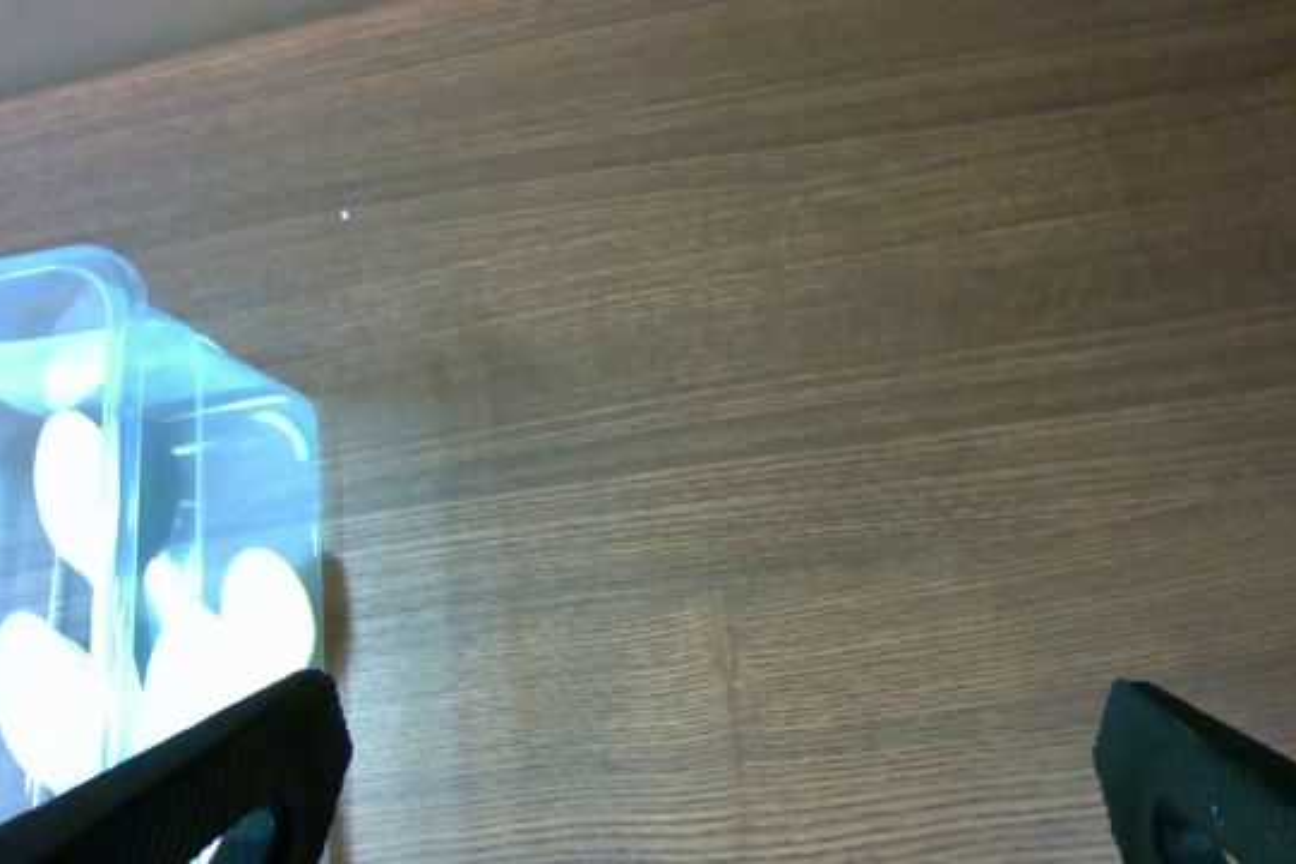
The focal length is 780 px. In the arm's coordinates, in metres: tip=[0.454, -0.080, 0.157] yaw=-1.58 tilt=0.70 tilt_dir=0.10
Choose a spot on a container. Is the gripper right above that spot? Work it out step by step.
Container: at (138, 445)
Going straight down, the gripper lands at: (769, 669)
Error right in the picture ≈ -0.238 m
Error up in the picture ≈ 0.078 m
Picture right, in the arm's axes = (cos(yaw), sin(yaw)) = (cos(-1.58), sin(-1.58)) = (-0.009, -1.000)
Picture up, in the arm's axes = (-sin(yaw), cos(yaw)) = (1.000, -0.009)
Move = error right · picture right + error up · picture up = -0.238 · (-0.009, -1.000) + 0.078 · (1.000, -0.009) = (0.080, 0.237) m
Target = tip + move = (0.454, -0.080) + (0.080, 0.237) = (0.534, 0.157) m
Length of the move = √(0.080² + 0.237²) = 0.250 m
Lined up (within 0.02 m)? 0.250 ≥ 0.02, so no
